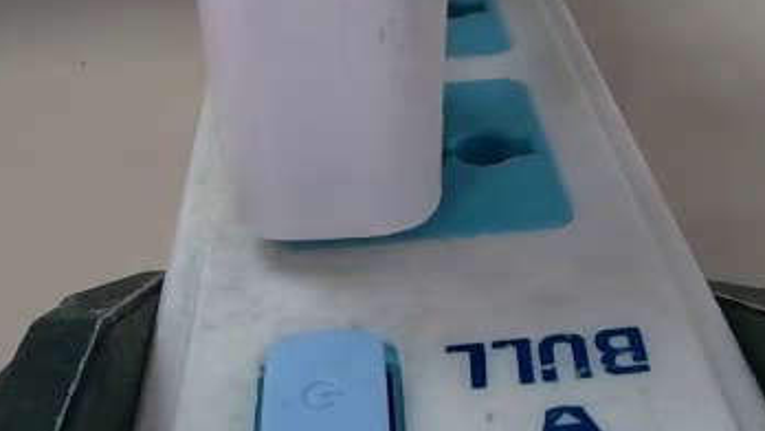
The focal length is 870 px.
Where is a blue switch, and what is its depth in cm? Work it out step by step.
Pixel: (324, 427)
Opposite edges: (256, 429), (398, 429)
Size in the image = 398 - 256 = 142 px
Physical size ~ 1.2 cm
Distance = focal length * physical size / size in the image = 870 * 1.2 / 142 = 7.4 cm
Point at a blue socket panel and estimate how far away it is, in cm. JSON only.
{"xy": [497, 159], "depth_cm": 10.7}
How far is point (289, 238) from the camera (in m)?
0.087
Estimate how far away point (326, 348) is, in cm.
7.7
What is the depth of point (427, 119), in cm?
8.3
